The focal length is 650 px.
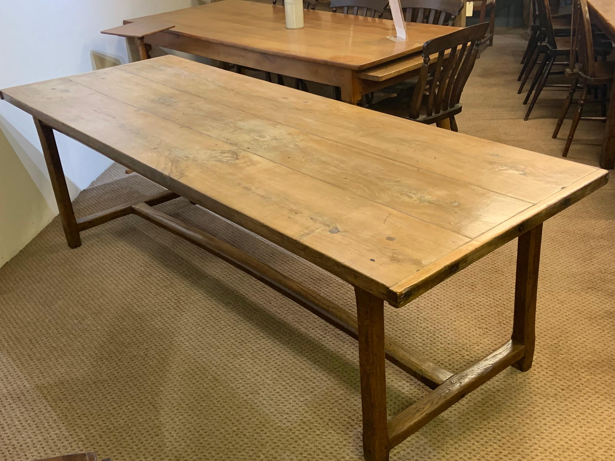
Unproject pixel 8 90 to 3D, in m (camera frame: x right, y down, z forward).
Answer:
(-1.25, -0.58, 2.76)

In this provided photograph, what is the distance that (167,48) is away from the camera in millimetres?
4050

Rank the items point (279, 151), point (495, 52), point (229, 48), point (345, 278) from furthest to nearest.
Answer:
point (495, 52), point (229, 48), point (279, 151), point (345, 278)

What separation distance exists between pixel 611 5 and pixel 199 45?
2261 millimetres

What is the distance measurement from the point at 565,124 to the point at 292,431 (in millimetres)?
3057

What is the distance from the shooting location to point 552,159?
172 cm

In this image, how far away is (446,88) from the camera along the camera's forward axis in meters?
2.98

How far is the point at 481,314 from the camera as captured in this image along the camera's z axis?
2.34 metres

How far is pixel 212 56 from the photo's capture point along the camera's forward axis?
3.65 metres

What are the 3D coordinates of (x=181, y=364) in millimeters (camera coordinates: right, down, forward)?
(-431, 458, 2214)

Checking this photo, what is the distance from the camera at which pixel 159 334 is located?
2.38m

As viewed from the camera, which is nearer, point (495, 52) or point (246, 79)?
point (246, 79)

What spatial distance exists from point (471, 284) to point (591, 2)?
205 centimetres

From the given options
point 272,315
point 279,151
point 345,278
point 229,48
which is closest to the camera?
point 345,278

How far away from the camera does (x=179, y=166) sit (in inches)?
72.2

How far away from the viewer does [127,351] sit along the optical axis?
2.30m

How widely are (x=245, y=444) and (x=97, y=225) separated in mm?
1652

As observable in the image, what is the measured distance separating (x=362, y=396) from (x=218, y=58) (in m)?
2.49

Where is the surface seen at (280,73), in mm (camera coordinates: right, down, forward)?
(-132, -760, 3189)

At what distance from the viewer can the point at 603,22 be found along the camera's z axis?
10.8 feet

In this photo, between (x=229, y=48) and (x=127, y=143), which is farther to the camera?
(x=229, y=48)

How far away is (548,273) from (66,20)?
2.72m
